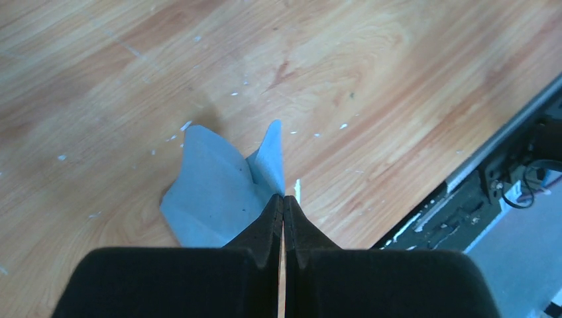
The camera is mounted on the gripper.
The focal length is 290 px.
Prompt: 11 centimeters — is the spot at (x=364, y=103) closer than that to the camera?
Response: No

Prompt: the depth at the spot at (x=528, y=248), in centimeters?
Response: ~47.6 centimeters

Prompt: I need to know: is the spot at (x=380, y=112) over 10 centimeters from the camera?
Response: Yes

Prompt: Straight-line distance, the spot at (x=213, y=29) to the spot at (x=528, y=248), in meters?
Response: ~0.589 meters

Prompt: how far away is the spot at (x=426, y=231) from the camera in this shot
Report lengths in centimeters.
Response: ~33.7 centimeters

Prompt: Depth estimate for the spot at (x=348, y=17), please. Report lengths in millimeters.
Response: ~213 millimeters

